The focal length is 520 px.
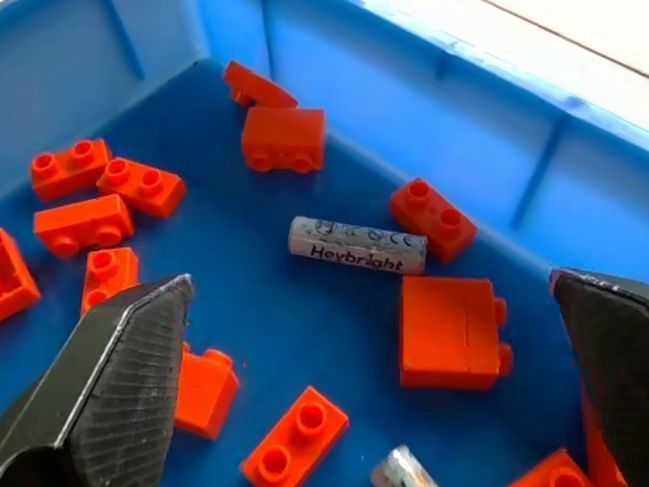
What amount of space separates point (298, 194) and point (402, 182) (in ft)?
0.132

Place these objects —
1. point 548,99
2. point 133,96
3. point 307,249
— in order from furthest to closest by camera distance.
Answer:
point 133,96 > point 307,249 > point 548,99

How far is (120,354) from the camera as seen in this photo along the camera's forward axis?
0.068 metres

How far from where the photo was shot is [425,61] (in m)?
0.159

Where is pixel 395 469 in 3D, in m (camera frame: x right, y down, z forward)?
(0.018, 0.058, 0.132)

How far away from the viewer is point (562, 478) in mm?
136

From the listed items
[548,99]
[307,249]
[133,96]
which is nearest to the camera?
[548,99]

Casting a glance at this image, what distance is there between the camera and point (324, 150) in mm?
210

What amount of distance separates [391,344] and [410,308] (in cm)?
1.5

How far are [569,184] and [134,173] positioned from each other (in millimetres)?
153

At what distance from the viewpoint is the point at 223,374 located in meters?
0.153

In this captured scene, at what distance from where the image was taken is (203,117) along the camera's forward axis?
0.226 meters

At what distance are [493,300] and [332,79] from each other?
9.7cm

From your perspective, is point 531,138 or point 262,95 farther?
point 262,95

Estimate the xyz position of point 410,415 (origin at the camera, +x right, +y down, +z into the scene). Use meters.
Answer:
(0.025, 0.051, 0.153)

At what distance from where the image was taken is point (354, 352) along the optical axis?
0.164 meters

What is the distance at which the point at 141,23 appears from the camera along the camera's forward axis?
0.221 meters

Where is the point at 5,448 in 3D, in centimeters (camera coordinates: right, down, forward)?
(-3.4, 2.2, 5.4)

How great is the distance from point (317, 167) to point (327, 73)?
36 mm

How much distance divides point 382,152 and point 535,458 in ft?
0.384

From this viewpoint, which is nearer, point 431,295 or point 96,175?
point 431,295

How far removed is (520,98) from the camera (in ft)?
0.478
